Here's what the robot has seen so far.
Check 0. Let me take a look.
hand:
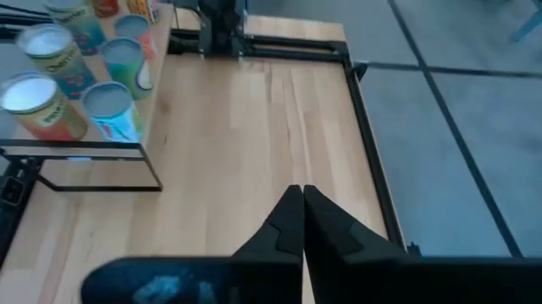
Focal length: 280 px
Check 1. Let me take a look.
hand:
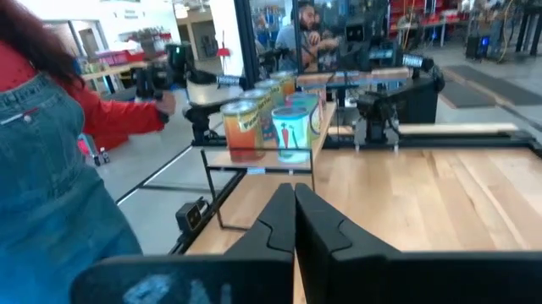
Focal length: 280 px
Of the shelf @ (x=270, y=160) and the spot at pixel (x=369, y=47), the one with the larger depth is the spot at pixel (x=369, y=47).
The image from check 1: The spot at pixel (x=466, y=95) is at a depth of 3.260 metres.
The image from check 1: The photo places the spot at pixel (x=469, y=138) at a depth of 0.777 metres.
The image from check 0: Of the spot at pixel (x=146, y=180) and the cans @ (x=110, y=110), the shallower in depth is the cans @ (x=110, y=110).
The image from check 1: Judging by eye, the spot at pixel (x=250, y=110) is 0.468 metres from the camera.
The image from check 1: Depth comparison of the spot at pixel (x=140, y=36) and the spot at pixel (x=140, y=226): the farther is the spot at pixel (x=140, y=36).
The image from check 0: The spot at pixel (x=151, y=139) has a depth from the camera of 0.618 metres.
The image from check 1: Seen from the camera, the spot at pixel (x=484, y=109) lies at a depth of 2.826 metres.
